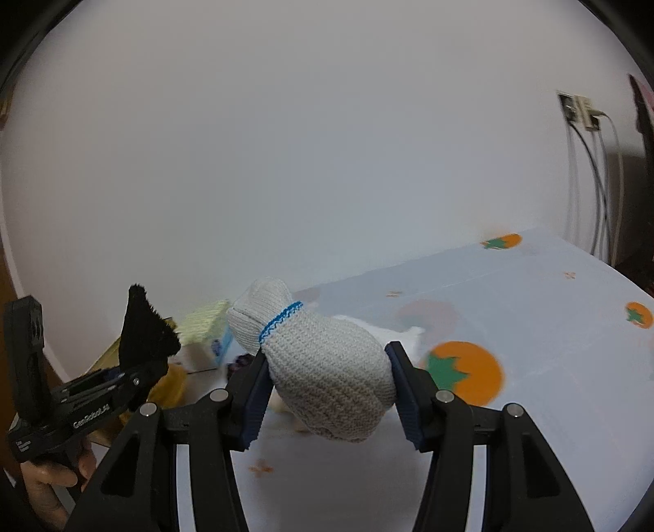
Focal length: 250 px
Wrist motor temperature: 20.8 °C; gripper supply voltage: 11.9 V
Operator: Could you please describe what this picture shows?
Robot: A black gripper holds a bundled white knit item with a blue stitched edge over a pale table with a fruit pattern, with a plain white wall behind it.
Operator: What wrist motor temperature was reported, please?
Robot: 20.8 °C
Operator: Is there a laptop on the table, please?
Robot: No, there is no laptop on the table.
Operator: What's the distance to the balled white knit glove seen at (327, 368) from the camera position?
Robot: approximately 9.9 cm
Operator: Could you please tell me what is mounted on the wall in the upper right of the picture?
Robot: An electrical outlet with cables
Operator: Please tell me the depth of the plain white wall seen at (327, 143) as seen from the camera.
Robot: approximately 40.4 cm
